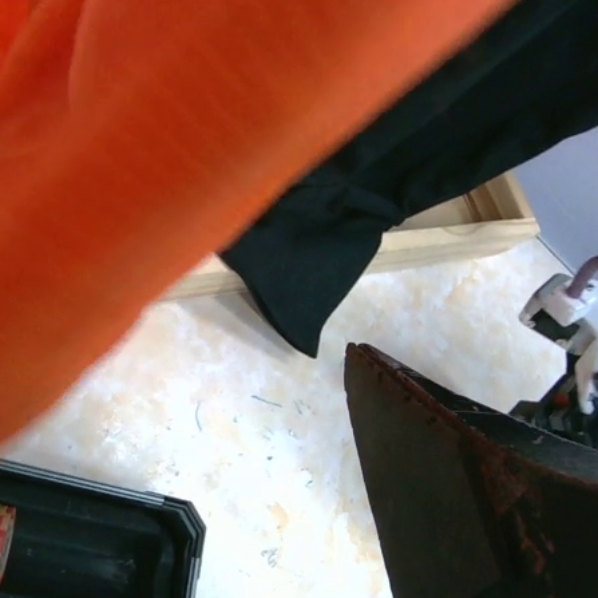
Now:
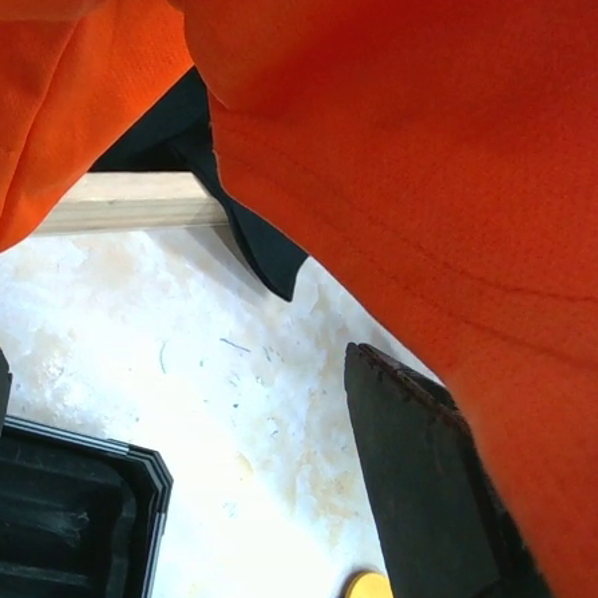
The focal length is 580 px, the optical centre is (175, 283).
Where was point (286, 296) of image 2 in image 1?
[311, 353]
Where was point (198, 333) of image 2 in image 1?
[231, 392]
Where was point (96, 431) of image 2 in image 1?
[140, 485]
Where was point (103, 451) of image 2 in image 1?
[141, 502]
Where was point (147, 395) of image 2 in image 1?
[185, 451]
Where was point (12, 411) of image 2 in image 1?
[63, 469]
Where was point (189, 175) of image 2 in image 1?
[209, 253]
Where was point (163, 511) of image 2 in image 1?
[198, 556]
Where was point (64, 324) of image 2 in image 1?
[108, 390]
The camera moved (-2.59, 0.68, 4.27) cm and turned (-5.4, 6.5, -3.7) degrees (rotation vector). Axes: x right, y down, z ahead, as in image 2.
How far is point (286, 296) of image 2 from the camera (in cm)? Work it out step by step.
Match in image 1: (311, 353)
Lens distortion: small
Corrected for the turn = (311, 353) rotated by (5.4, -6.5, 3.7) degrees = (239, 303)
Parallax in x = 239 - 286 = -47 px
Pixels from centre = 239 - 175 = 64 px
Depth = (focal length · move right - pixels from centre · move ahead) / parallax = (580 · (-2.59) - 64 · 4.27) / (-47) = (-1502.2 - 273.28) / (-47) = -1775.48 / (-47) = 37.8 cm
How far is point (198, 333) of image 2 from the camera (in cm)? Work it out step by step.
Match in image 1: (231, 392)
Lens distortion: small
Corrected for the turn = (231, 392) rotated by (5.4, -6.5, 3.7) degrees = (159, 337)
Parallax in x = 159 - 198 = -39 px
Pixels from centre = 159 - 175 = -16 px
Depth = (focal length · move right - pixels from centre · move ahead) / parallax = (580 · (-2.59) - (-16) · 4.27) / (-39) = (-1502.2 - (-68.32)) / (-39) = -1433.88 / (-39) = 36.8 cm
